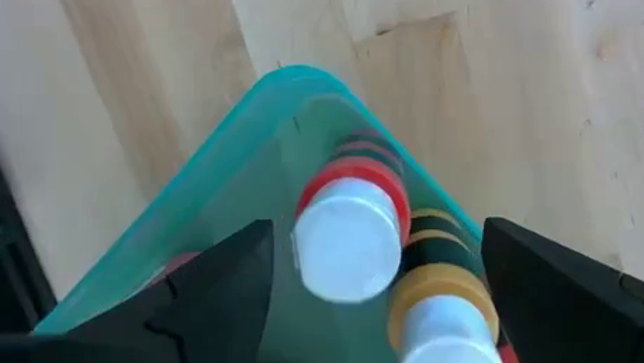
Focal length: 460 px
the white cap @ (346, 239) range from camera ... 10.9 cm
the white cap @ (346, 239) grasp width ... 2.5 cm
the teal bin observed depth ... 21.7 cm
